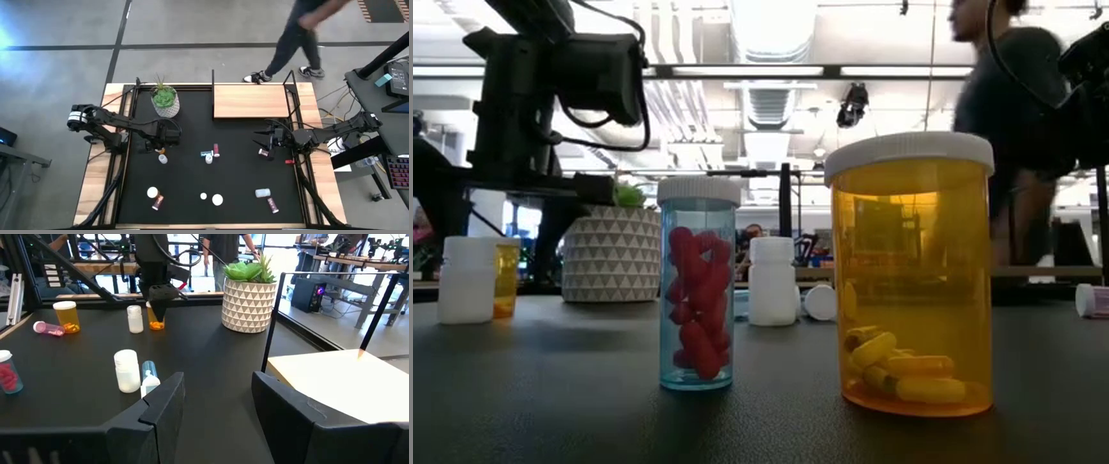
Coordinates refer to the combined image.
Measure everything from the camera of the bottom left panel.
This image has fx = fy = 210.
[request] Do you know how far the fingertips are from the taller white bottle near [128, 369], in centimeters? Digits only.
[reply] 22.3
[request] Teleop check — nudging the hand 9 cm forward, would it still be short of the blue bottle near [149, 380]? Yes or no?
[reply] yes
[request] Give the lateral move that would center the gripper on the blue bottle near [149, 380]. Measure in centimeters.
[reply] 8.6 to the left
